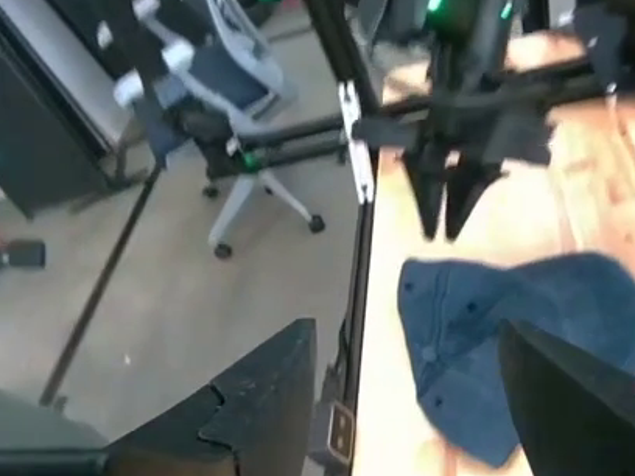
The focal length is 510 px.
**Question:** The hat near (564, 301), left or right of the fingertips, and how much, in metres? Return JSON. Positive means left.
**Answer:** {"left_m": -0.163}

**Question:** Along the direction of approach, how far does the hat near (564, 301) lie ahead of the tips, in metres? Return JSON.
**Answer:** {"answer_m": 0.307}

